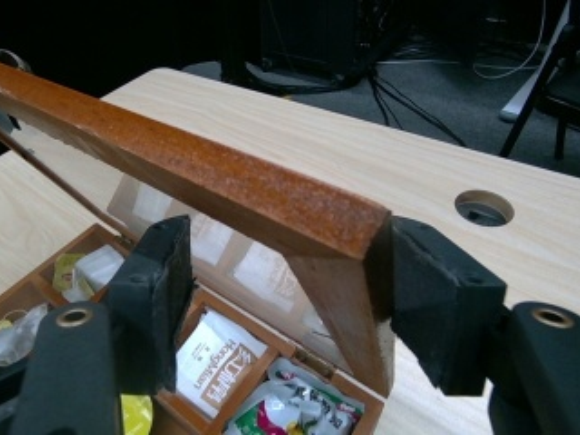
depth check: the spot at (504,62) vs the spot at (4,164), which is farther spot at (504,62)
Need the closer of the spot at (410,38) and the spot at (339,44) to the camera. spot at (339,44)
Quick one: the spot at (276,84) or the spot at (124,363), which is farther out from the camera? spot at (276,84)
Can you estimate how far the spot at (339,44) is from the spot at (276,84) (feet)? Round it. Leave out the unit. 1
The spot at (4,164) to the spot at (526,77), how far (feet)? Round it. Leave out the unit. 6
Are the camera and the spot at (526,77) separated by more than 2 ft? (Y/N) Y
